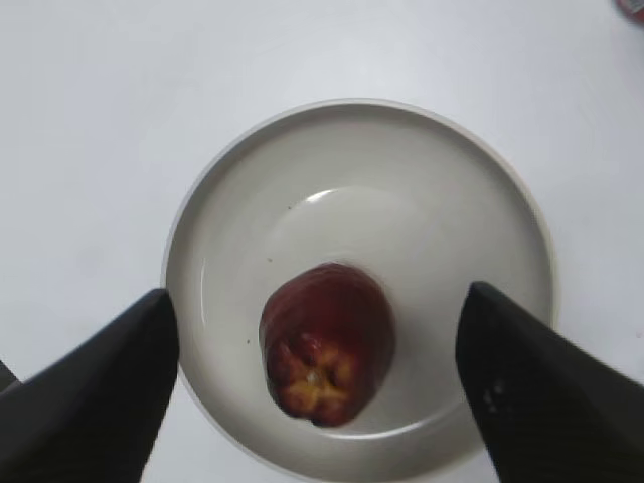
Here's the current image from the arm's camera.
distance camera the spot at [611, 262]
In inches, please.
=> The camera is 11.1 in from the spot at [611, 262].
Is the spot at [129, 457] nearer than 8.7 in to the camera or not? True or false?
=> True
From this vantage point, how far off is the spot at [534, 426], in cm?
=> I'd say 8.8 cm.
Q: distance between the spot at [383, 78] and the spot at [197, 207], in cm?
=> 13.1 cm or so.
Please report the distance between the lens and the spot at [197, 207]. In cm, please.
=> 27.6 cm or so.
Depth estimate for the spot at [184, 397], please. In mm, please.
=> Somewhere near 323 mm.
